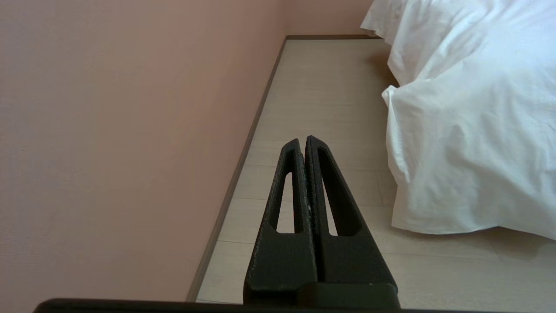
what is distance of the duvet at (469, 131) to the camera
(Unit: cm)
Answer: 63.9 centimetres
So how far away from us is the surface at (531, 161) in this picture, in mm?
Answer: 625 millimetres
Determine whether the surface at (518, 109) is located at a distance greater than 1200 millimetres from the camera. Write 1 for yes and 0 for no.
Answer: 0
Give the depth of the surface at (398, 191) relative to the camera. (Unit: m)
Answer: 0.777 metres
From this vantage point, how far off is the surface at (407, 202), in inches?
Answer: 30.3 inches
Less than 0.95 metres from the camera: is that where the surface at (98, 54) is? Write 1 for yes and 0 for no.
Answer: 1
